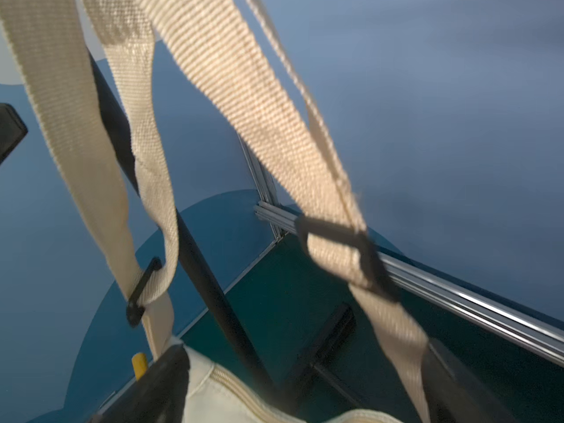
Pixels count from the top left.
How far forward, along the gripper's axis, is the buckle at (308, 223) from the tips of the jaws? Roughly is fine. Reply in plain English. 32 millimetres forward.
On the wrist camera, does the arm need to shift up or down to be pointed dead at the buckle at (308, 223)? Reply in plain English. Go up to aim at the buckle at (308, 223).
